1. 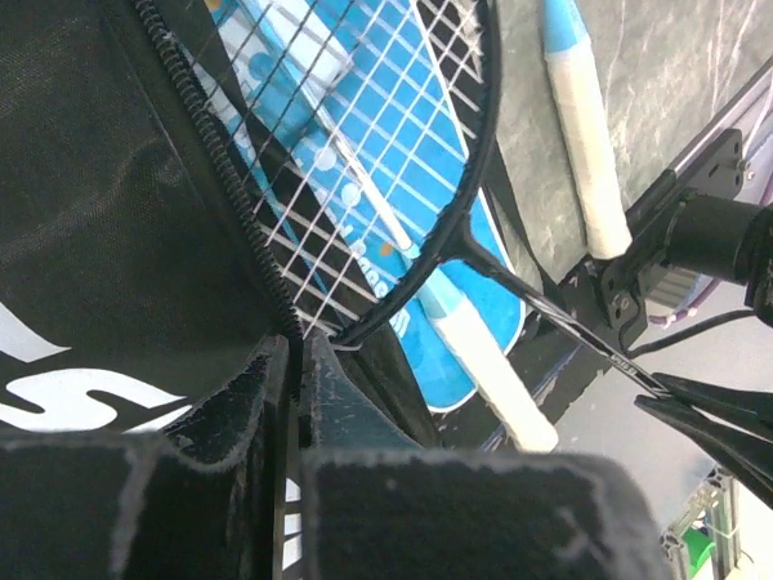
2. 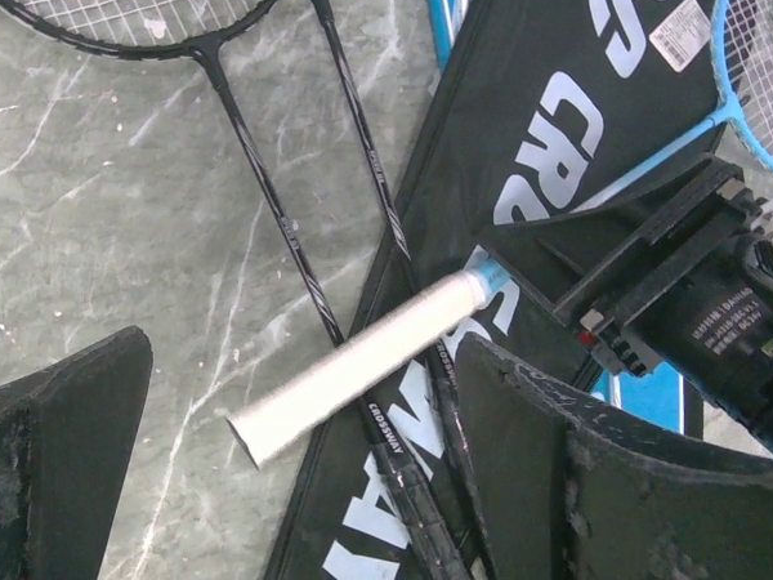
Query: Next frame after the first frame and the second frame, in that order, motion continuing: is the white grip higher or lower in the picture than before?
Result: lower
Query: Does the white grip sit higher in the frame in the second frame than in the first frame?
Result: no
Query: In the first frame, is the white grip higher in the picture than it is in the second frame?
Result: yes
